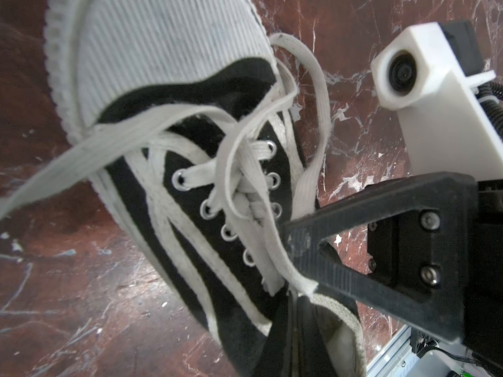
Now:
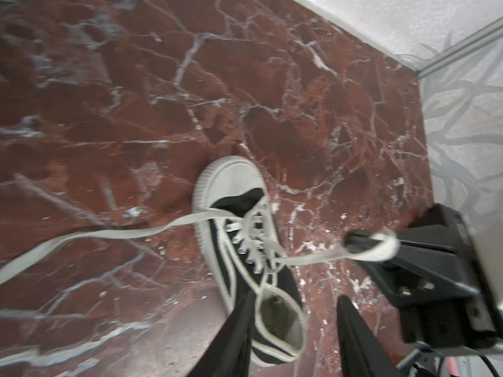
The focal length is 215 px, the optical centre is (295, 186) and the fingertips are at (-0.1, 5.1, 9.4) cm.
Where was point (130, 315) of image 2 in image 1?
out of view
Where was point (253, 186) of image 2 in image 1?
[238, 51]
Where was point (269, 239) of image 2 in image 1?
[297, 199]
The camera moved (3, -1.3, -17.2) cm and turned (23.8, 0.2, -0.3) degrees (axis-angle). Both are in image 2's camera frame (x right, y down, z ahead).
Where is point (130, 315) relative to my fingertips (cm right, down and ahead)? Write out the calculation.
In image 1: out of view, so can't triangulate
Depth ~ 22.3 cm
Right of the camera ~ -17.2 cm
Down from the camera ~ 12.6 cm
From the fingertips = (right, down, depth) - fingertips = (-17.2, 12.6, 22.3) - (-0.1, 5.1, 9.4) = (-17.1, 7.5, 12.9) cm
Would closing now pinch that exact spot? no
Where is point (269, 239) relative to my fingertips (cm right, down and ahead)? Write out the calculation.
In image 1: (297, 199)
Lens distortion: small
With the camera's turn undone = (297, 199) rotated by (-23.8, -0.2, 0.3) degrees = (296, 297)
Shift in y = 297 - 239 = 58 px
Pixels from centre = 297 - 186 = 111 px
Depth = (focal length * move down - pixels from centre * move ahead) / shift = (215 * (-1.3) - 111 * (-17.2)) / 58 = (-279.5 - (-1909.2)) / 58 = 1629.7 / 58 = 28.1 cm
Right of the camera ~ -3.4 cm
Down from the camera ~ 6.5 cm
From the fingertips = (right, down, depth) - fingertips = (-3.4, 6.5, 28.1) - (-0.1, 5.1, 9.4) = (-3.3, 1.4, 18.7) cm
Would closing now pinch that exact spot? no
